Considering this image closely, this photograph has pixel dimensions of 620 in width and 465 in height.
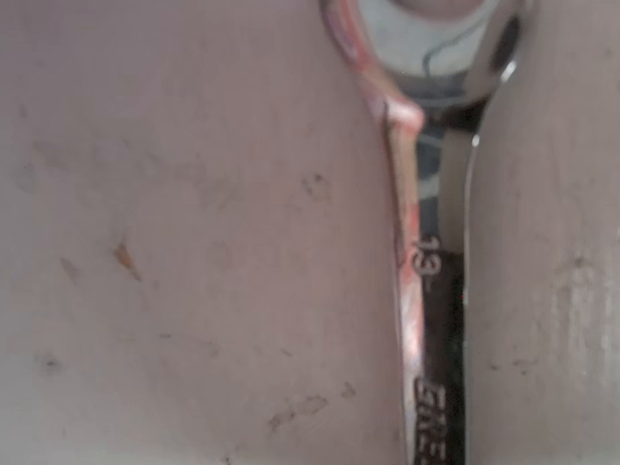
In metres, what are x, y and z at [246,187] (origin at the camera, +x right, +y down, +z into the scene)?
(-0.009, -0.006, 0.078)

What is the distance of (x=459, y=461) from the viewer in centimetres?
7.5

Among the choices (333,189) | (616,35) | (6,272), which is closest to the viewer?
(616,35)

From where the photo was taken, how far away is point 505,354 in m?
0.069

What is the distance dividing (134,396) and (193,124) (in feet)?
0.189

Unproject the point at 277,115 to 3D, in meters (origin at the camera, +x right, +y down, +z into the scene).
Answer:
(-0.004, -0.016, 0.072)

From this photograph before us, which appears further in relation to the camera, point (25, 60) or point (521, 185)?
point (25, 60)

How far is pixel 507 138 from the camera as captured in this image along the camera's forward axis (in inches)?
2.33

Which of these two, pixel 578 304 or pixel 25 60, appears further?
pixel 25 60

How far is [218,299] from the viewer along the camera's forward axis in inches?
3.47

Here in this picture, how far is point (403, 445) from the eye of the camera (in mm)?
81

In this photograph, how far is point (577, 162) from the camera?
5.6 centimetres

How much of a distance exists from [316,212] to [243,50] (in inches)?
0.91

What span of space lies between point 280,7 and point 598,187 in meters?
0.049

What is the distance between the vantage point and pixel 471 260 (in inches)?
2.63

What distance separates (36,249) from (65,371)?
26mm

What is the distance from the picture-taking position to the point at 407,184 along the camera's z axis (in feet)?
0.214

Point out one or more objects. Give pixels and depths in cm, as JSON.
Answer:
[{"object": "small wrench", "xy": [434, 302], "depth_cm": 6.9}]
